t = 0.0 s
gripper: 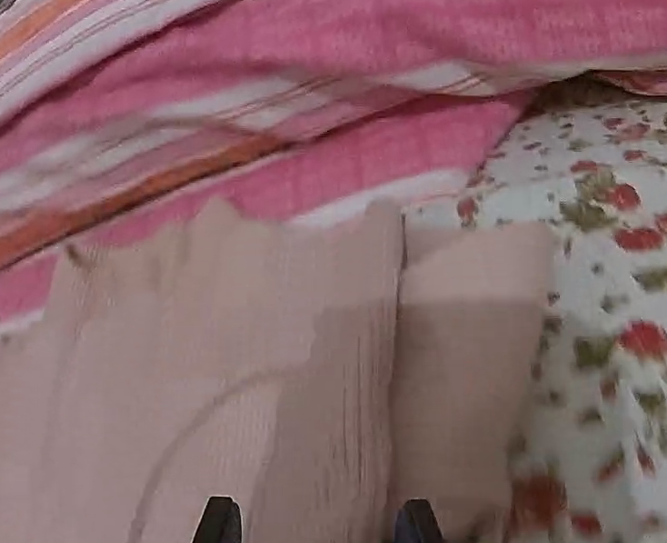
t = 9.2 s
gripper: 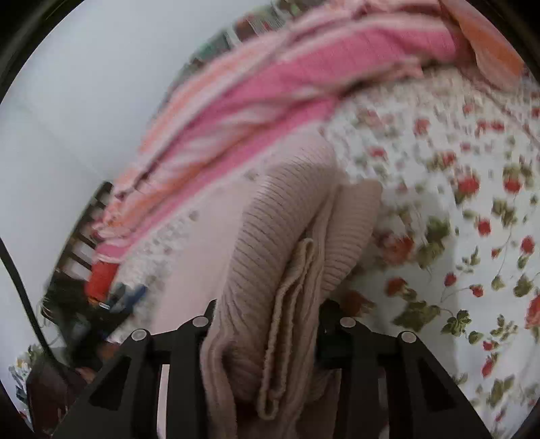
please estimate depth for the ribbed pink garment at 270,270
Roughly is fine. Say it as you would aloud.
eight centimetres

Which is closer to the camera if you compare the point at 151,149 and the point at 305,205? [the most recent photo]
the point at 305,205

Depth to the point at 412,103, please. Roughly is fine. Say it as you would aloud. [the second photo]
nineteen centimetres

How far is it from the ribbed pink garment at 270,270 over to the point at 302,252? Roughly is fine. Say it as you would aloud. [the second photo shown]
two centimetres

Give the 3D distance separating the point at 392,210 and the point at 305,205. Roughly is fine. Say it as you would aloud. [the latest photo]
nine centimetres

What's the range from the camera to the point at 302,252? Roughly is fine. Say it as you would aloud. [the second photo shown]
nine centimetres

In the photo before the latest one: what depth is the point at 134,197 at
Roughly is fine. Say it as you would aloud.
thirty-nine centimetres

